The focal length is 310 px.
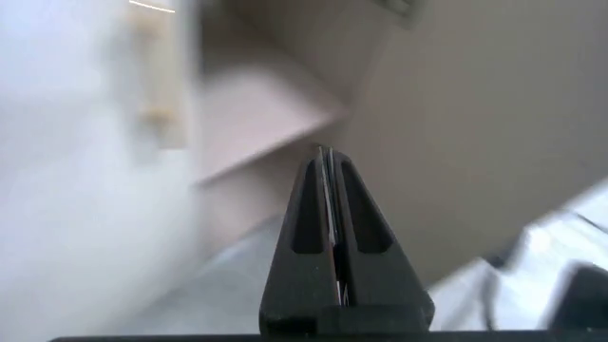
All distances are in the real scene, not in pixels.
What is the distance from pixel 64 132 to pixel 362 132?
0.539 meters

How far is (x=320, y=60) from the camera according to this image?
666mm

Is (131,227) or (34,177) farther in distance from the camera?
(131,227)

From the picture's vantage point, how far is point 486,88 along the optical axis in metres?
0.489

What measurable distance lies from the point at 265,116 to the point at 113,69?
15.40 inches

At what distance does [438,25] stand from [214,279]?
73.7 centimetres

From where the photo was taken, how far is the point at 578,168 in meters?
0.484

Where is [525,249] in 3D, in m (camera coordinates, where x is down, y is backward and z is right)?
(0.271, -1.117, 0.810)

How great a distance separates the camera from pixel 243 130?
1.889 feet

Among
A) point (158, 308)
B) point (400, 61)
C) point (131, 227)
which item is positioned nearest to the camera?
point (131, 227)

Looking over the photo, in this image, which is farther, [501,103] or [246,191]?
[246,191]

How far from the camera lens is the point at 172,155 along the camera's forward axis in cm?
35.2

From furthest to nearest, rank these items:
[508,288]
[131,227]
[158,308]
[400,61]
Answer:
[508,288]
[158,308]
[400,61]
[131,227]

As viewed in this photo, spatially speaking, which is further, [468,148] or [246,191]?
[246,191]

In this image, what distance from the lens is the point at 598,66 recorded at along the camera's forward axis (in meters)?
0.407

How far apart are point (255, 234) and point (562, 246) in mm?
1196

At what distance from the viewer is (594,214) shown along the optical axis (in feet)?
4.375

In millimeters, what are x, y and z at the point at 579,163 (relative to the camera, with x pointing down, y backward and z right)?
(-17, -480, 432)

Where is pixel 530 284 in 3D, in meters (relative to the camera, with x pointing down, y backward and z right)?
(0.371, -1.036, 0.768)

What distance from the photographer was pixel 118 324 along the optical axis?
582 mm

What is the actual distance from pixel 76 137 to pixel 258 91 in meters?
0.445

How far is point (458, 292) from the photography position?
3.037 ft

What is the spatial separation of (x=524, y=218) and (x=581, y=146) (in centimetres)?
16.5
